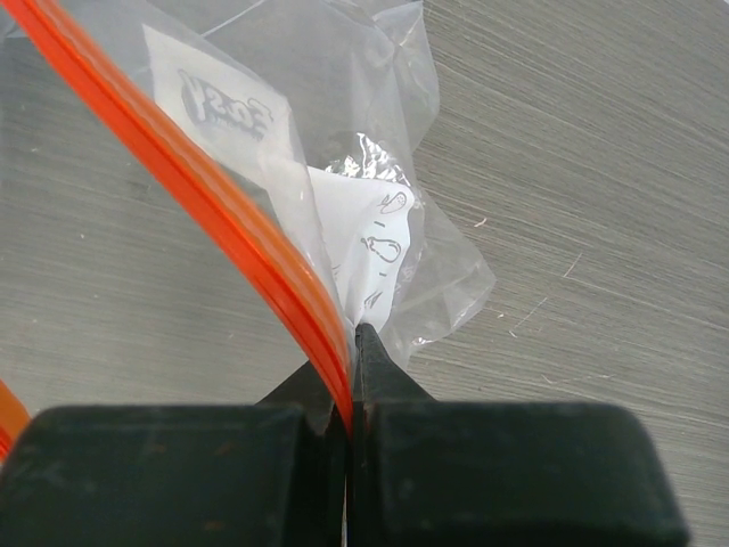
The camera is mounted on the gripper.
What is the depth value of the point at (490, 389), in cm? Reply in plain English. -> The range from the camera to the point at (490, 389) is 33.5cm.
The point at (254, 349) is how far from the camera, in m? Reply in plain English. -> The estimated depth of the point at (254, 349) from the camera is 0.283m.
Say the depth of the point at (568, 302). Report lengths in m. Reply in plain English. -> Relative to the camera, the point at (568, 302) sits at a depth of 0.363m.
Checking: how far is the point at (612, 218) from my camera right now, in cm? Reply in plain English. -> The depth of the point at (612, 218) is 38.3cm.
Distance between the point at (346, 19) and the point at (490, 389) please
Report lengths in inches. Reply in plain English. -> Measured in 3D, the distance from the point at (346, 19) to the point at (490, 389) is 11.2in.
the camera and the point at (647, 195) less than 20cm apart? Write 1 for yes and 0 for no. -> 0
